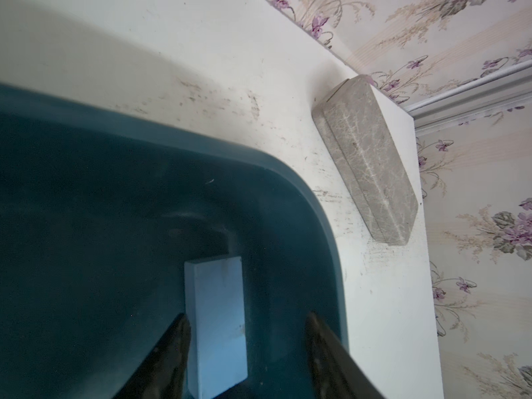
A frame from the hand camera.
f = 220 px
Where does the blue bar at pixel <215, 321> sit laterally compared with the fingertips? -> left: 0.7 inches
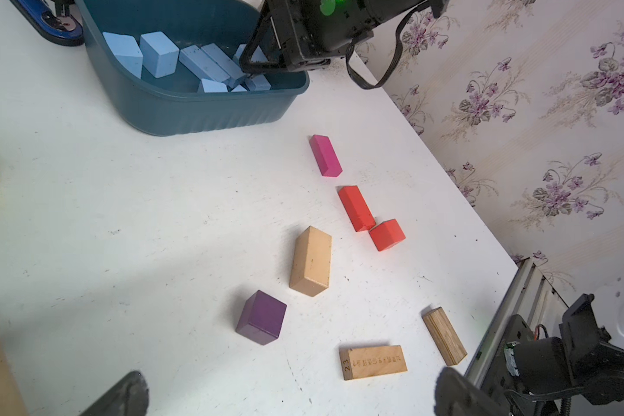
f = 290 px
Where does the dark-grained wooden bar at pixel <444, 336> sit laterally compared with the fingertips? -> right: 7.3 inches
